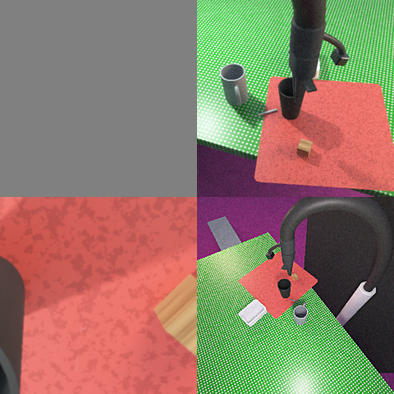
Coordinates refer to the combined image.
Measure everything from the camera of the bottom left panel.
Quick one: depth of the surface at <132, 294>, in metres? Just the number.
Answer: 0.229
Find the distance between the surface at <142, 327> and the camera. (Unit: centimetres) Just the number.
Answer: 23.7
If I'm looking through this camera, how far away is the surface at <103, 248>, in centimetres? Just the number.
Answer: 21.8
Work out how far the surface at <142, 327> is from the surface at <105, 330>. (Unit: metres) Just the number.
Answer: 0.023
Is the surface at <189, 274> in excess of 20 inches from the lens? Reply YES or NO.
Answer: NO.
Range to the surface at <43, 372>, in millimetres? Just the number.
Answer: 244
